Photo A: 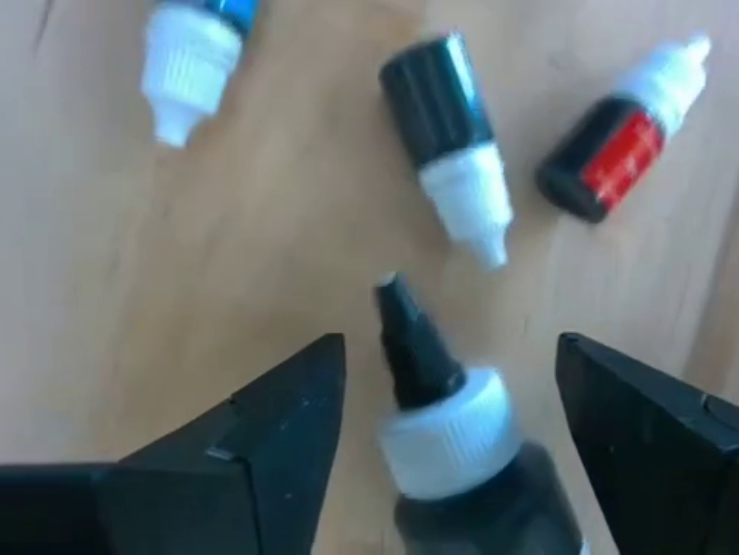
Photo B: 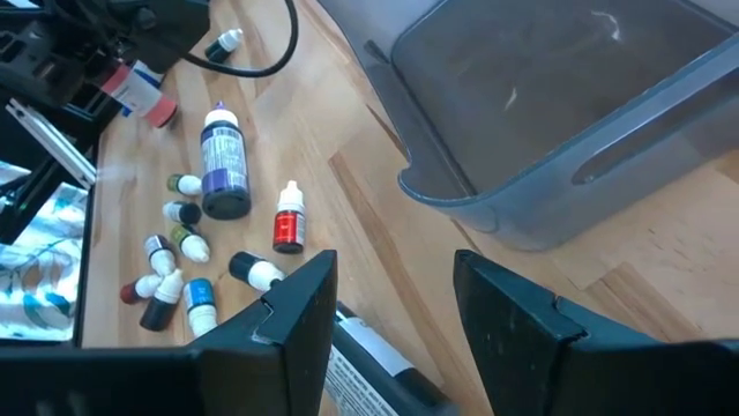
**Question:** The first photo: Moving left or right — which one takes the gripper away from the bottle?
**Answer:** left

